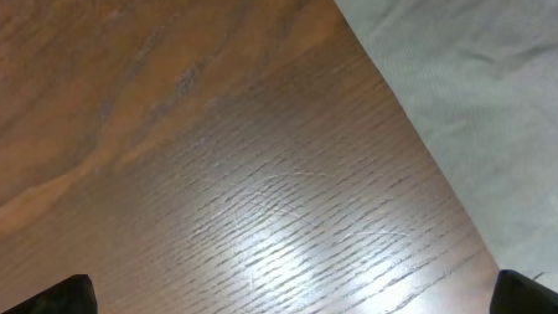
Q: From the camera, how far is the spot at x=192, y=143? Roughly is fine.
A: Seen from the camera, the spot at x=192, y=143 lies at a depth of 22 cm.
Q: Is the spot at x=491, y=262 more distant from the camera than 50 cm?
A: nope
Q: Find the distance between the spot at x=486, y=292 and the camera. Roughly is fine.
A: The spot at x=486, y=292 lies at roughly 24 cm from the camera.
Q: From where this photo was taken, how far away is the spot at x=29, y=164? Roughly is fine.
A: The distance between the lens and the spot at x=29, y=164 is 23 cm.
